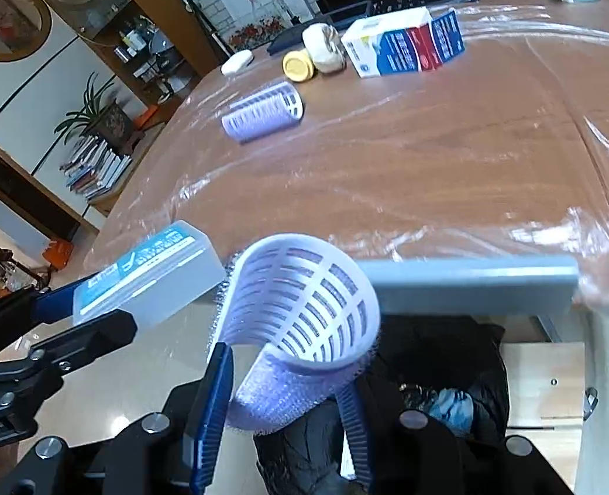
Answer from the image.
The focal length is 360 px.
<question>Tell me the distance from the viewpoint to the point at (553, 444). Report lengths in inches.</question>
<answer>13.7 inches.</answer>
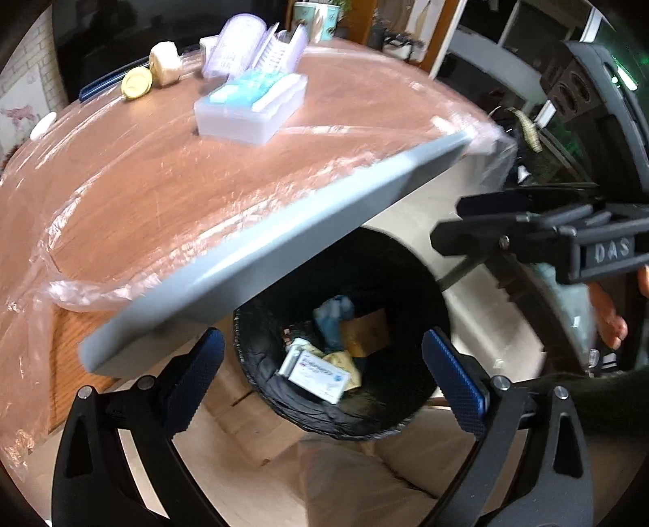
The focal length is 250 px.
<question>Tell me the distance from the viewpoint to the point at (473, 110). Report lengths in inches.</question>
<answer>11.4 inches.</answer>
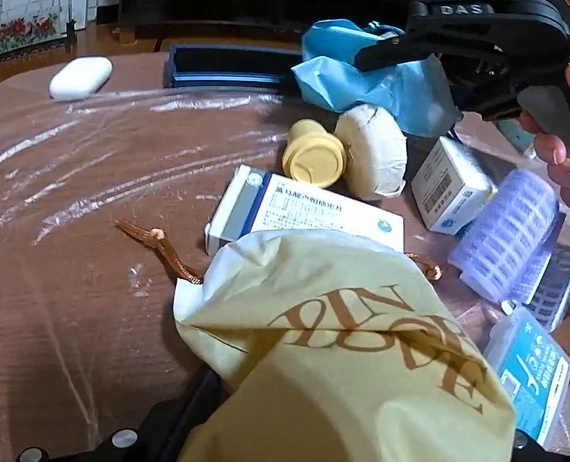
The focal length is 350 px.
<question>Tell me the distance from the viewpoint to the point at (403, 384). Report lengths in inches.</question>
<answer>2.5 inches.</answer>
